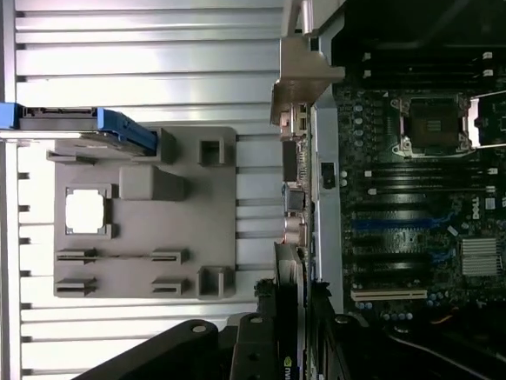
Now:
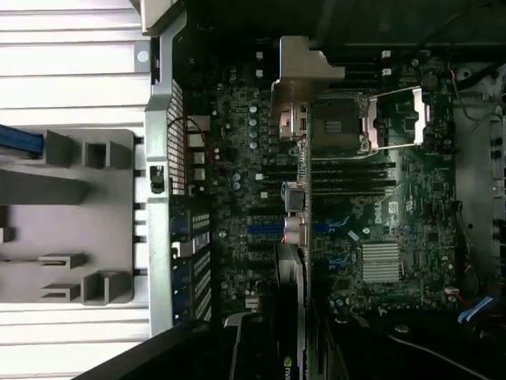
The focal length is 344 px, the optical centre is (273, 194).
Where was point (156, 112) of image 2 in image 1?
[326, 110]
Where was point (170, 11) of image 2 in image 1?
[334, 13]
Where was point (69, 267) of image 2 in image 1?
[179, 262]
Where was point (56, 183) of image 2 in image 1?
[174, 179]
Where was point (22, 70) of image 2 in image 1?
[123, 67]
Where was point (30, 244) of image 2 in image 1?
[134, 240]
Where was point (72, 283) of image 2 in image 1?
[178, 279]
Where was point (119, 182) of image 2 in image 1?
[222, 178]
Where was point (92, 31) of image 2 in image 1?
[193, 30]
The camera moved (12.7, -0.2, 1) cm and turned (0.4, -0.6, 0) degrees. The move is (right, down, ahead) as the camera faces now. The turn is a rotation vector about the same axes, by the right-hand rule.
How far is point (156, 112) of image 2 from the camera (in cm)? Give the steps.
Same point in image 1: (326, 110)
Lens distortion: small
With the camera's turn undone = (326, 110) rotated by (-0.4, 0.6, 0) degrees = (330, 112)
Shift in x = 330 - 156 = 174 px
Pixels from centre = 330 - 273 = 57 px
Depth = (focal length · move right - pixels from centre · move ahead) / shift = (344 · 12.7 - 57 · 1) / 174 = (4368.8 - 57) / 174 = 4311.8 / 174 = 24.8 cm
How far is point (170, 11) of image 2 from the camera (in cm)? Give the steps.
Same point in image 1: (334, 13)
Lens distortion: small
With the camera's turn undone = (334, 13) rotated by (-0.4, 0.6, 0) degrees = (337, 16)
Shift in x = 337 - 170 = 167 px
Pixels from centre = 337 - 273 = 64 px
Depth = (focal length · move right - pixels from centre · move ahead) / shift = (344 · 12.7 - 64 · 1) / 167 = (4368.8 - 64) / 167 = 4304.8 / 167 = 25.8 cm
